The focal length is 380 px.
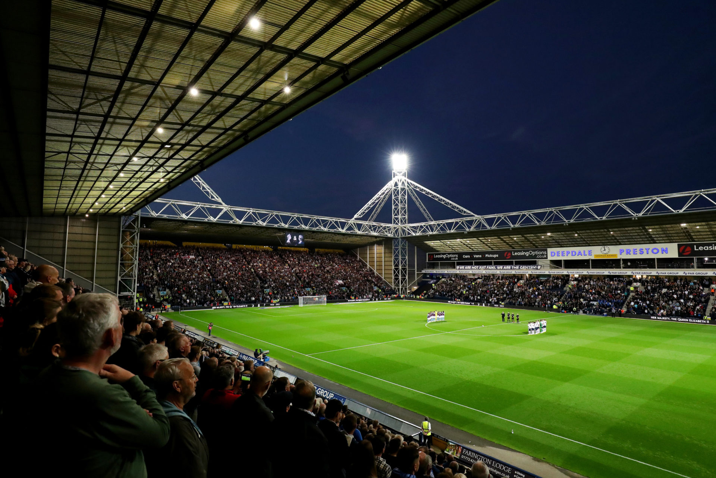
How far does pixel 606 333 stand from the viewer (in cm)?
2892

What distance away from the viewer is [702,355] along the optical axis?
21.5 m

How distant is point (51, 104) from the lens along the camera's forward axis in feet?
42.7

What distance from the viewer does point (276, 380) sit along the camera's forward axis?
6.04 metres

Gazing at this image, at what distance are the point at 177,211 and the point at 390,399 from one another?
3467 centimetres

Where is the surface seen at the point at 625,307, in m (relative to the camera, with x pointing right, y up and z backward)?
(29.80, -7.59, -42.38)

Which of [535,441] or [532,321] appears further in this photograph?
[532,321]

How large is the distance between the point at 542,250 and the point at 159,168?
4868cm

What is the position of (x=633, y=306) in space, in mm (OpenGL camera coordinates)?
(29656, -7228, -41031)

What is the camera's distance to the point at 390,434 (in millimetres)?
8195

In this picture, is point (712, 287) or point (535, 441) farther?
point (712, 287)

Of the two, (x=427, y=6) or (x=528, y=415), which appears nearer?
(x=427, y=6)

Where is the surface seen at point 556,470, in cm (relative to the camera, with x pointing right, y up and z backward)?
(492, -575, -945)

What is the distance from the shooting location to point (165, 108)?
1407cm

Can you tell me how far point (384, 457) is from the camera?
640 cm

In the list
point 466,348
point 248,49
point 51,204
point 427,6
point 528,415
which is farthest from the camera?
point 51,204

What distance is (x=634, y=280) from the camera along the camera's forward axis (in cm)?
4734

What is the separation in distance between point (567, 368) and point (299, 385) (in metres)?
19.1

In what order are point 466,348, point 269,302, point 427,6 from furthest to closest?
point 269,302 > point 466,348 > point 427,6

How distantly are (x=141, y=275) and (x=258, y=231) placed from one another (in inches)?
597

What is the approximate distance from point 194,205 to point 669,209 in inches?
1938

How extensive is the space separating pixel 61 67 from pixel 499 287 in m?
55.8

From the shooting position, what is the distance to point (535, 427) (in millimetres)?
11906
